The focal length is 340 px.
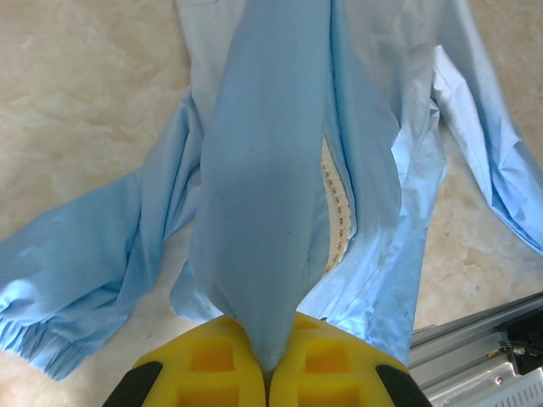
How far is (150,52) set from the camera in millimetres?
381

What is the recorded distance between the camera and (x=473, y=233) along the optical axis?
1.568 ft

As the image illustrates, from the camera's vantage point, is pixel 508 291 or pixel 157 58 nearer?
pixel 157 58

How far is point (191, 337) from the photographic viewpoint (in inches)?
2.94

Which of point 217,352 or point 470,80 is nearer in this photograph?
point 217,352

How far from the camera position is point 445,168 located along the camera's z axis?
16.14 inches

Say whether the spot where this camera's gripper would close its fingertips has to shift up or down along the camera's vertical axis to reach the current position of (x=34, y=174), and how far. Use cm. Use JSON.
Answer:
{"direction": "up", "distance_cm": 6.6}

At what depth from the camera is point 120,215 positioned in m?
0.328

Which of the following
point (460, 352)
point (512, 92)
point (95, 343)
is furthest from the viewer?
point (512, 92)

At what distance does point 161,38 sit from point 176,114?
3.90 inches

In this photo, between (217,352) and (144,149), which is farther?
(144,149)

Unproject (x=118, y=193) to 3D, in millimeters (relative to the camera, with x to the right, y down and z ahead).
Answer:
(-146, -13, 330)

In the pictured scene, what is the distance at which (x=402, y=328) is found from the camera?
1.303ft

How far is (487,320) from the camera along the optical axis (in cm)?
46.1

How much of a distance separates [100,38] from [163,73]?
7.5 centimetres

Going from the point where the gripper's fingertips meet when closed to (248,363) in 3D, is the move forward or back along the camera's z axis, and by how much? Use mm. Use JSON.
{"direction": "back", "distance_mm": 26}

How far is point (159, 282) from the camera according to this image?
344 mm

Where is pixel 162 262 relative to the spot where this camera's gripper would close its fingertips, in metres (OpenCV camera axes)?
(-0.109, 0.024, 0.254)

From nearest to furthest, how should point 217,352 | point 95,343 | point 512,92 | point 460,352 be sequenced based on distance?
point 217,352 → point 95,343 → point 460,352 → point 512,92

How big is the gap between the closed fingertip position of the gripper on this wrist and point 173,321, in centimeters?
27.9

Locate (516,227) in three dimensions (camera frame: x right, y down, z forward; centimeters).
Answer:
(36.9, 3.1, 48.6)

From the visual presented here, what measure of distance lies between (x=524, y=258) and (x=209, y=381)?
598 millimetres

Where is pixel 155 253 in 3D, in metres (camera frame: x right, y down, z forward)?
(-0.112, 0.047, 0.338)

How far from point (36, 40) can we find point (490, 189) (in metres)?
0.598

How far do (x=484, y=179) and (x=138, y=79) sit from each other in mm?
478

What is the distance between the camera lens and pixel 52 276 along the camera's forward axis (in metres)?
0.286

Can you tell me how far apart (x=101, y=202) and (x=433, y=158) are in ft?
1.231
